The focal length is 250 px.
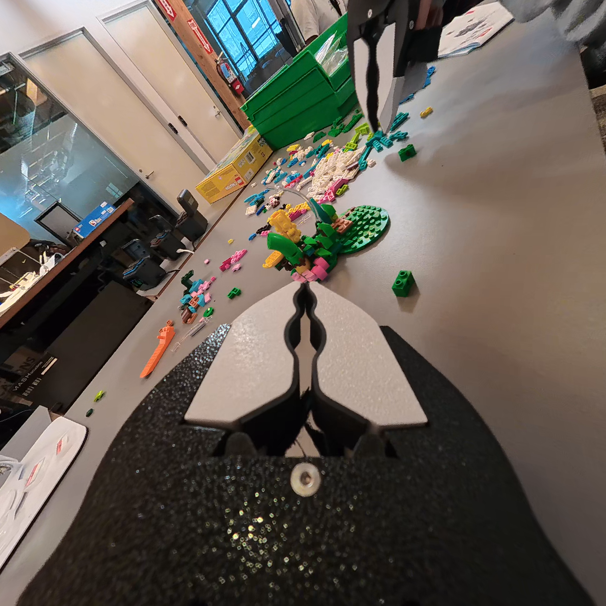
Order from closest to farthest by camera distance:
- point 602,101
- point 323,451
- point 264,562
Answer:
point 264,562, point 323,451, point 602,101

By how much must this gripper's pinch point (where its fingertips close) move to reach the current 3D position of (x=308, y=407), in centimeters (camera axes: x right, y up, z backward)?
(0.3, -7.8, -2.2)

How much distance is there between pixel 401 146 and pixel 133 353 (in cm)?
47.7

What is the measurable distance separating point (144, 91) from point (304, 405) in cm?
510.4

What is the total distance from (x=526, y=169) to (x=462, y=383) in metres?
0.171

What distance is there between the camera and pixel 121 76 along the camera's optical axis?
344.9 cm

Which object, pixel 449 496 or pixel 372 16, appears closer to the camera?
pixel 449 496

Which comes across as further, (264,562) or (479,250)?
(479,250)

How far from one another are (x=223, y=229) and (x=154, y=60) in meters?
5.105

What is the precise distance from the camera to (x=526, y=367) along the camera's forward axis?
0.382 ft

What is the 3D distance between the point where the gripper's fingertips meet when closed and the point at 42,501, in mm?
376

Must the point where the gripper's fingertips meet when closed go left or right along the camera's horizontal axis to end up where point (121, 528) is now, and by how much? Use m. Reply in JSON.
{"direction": "left", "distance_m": 0.031}

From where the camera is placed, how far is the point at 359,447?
0.190ft

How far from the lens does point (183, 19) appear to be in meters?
2.701

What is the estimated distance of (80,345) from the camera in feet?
1.643

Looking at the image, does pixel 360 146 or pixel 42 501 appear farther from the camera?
pixel 360 146

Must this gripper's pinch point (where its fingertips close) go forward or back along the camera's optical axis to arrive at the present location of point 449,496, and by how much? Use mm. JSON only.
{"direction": "back", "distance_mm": 96}

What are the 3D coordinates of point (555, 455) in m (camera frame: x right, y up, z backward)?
(0.095, -0.057, -0.096)

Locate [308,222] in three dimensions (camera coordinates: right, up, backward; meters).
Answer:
(0.007, 0.104, -0.329)

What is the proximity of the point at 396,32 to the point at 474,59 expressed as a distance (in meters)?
0.196

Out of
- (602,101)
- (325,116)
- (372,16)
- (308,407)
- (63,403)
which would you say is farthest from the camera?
(325,116)

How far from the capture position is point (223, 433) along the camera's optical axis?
0.202ft

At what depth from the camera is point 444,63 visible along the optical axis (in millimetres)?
404

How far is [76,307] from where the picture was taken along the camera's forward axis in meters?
1.419

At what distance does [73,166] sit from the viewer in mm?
3115

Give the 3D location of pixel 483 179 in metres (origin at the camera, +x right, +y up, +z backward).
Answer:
(0.144, 0.099, -0.204)

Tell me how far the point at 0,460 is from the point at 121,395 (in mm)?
184
